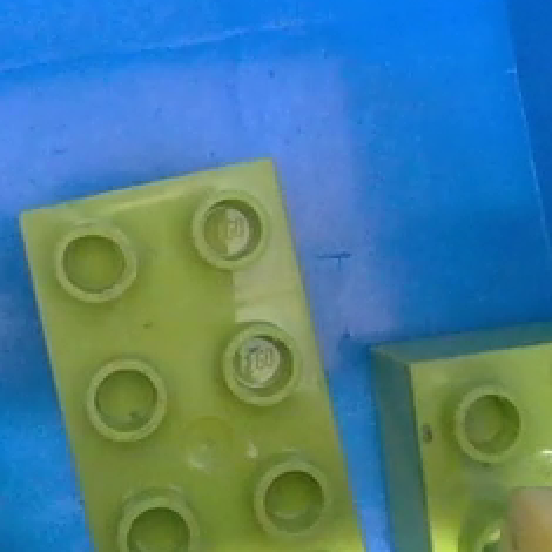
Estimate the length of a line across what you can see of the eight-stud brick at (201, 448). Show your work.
Physical size ≈ 3.1 cm
Edge pixels: (79, 477), (333, 418)
Apparent size = √((333 - 79)² + (477 - 418)²) = 261 px
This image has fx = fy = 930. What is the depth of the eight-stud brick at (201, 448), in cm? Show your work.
Distance from the camera = focal length · physical size / apparent size = 930 · 3.1 / 261 = 11.0 cm
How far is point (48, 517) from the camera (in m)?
0.12
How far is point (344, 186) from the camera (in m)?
0.13
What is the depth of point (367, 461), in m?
0.13
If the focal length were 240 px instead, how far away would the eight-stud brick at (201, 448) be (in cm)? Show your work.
Distance from the camera = focal length · physical size / apparent size = 240 · 3.1 / 261 = 2.9 cm
